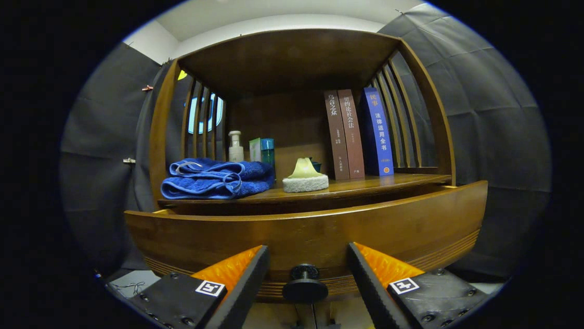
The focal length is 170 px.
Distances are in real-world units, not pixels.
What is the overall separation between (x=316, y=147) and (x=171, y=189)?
453 mm

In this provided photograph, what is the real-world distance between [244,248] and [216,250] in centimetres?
3.4

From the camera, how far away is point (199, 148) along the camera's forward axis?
16.18 inches

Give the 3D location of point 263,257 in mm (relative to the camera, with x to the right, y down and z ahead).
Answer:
(-25, 86, 118)

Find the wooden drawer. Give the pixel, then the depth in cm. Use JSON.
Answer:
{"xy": [303, 233], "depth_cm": 13.6}

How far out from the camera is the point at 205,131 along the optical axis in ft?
1.438

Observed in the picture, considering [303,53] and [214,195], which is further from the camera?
[303,53]

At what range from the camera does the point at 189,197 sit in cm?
23.0

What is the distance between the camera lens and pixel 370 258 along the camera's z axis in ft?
0.311

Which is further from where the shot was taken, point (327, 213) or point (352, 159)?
point (352, 159)

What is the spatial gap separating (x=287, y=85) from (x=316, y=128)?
0.202 metres

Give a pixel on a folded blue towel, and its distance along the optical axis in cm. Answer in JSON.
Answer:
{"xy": [216, 178], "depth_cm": 23.7}

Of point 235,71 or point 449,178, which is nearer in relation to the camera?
point 449,178

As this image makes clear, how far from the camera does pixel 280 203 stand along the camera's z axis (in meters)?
0.218

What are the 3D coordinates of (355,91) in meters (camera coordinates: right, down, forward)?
(0.233, -0.327, 0.565)

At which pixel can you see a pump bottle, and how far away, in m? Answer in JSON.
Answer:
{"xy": [235, 147], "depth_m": 0.476}

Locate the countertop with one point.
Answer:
(381, 182)

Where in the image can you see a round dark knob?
(304, 283)

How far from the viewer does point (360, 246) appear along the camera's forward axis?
0.381 feet

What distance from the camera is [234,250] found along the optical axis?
0.139 metres

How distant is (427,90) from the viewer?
214 millimetres

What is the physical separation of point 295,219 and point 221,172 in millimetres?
176
